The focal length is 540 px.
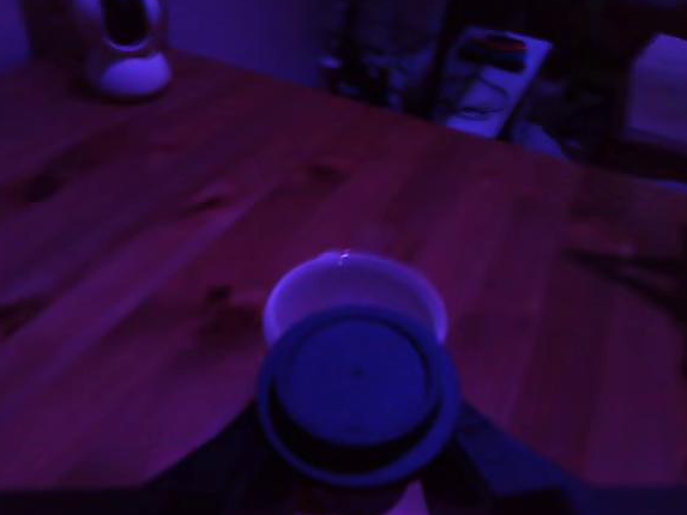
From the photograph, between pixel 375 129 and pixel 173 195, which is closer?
pixel 173 195

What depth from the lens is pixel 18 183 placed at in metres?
0.435

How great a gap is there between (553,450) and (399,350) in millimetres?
241

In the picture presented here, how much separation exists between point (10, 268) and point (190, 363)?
0.151 m

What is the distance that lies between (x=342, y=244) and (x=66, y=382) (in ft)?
0.678

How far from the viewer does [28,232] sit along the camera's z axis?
0.390m

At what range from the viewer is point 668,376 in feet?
1.125

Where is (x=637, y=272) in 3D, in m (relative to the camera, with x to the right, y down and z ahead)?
(0.225, 0.012, 0.420)

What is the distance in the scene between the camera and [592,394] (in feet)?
1.072

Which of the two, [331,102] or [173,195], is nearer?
[173,195]

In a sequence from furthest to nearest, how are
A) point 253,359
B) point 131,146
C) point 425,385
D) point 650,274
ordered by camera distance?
point 131,146 → point 650,274 → point 253,359 → point 425,385

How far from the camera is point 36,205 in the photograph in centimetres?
41.6

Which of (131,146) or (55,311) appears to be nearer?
(55,311)

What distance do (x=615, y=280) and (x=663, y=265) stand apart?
52 mm

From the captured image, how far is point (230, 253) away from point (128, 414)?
14.2 centimetres

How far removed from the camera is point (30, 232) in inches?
15.38

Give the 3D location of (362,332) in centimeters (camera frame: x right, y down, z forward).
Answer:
(0.3, 1.4, 9.8)

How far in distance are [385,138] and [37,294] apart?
34.6cm

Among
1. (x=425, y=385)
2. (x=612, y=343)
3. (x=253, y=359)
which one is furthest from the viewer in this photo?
(x=612, y=343)

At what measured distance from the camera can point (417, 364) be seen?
0.094 metres

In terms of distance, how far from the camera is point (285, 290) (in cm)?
26.0

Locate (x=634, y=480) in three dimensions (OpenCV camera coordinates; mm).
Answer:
(153, 118, 287)

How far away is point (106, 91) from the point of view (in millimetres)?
559
